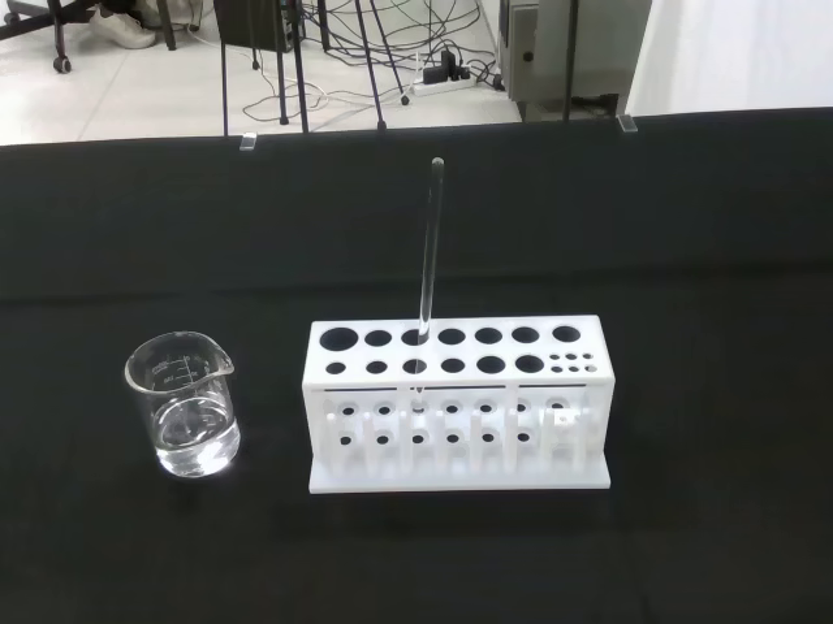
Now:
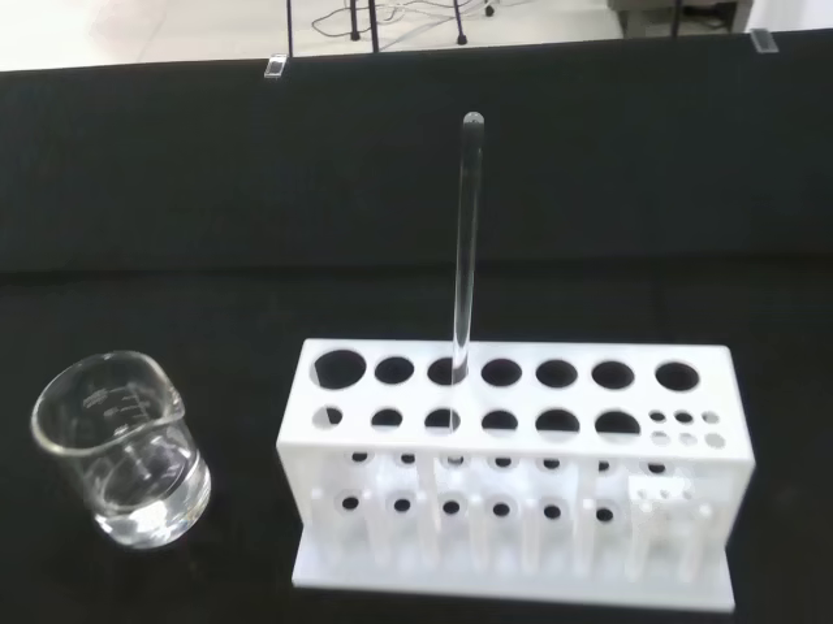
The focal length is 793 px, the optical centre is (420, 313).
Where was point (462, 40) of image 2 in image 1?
[382, 124]
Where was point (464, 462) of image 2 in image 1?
[424, 411]
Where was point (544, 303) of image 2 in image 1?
[474, 307]
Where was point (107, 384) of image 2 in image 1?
[169, 357]
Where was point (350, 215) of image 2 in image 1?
[323, 250]
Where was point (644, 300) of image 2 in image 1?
[545, 303]
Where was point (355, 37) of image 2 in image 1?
[284, 121]
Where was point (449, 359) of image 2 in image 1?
[416, 330]
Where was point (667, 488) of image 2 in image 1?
[564, 414]
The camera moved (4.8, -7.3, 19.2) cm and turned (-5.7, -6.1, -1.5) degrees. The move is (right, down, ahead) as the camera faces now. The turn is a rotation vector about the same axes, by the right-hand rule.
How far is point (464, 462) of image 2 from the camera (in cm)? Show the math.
In image 1: (424, 411)
Lens distortion: small
Without the rotation = (424, 411) rotated by (5.7, 6.1, 1.5) degrees = (507, 333)
Shift in y = 333 - 462 = -129 px
Pixels from centre = 333 - 313 = 20 px
Depth = (focal length · move down - pixels from centre · move ahead) / shift = (793 · (-7.3) - 20 · 19.2) / (-129) = (-5788.9 - 384) / (-129) = -6172.9 / (-129) = 47.9 cm
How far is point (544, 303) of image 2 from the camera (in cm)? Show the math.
In image 1: (474, 307)
Lens distortion: small
Without the rotation = (474, 307) rotated by (5.7, 6.1, 1.5) degrees = (562, 230)
Shift in y = 230 - 303 = -73 px
Pixels from centre = 230 - 313 = -83 px
Depth = (focal length · move down - pixels from centre · move ahead) / shift = (793 · (-7.3) - (-83) · 19.2) / (-73) = (-5788.9 - (-1593.6)) / (-73) = -4195.3 / (-73) = 57.5 cm
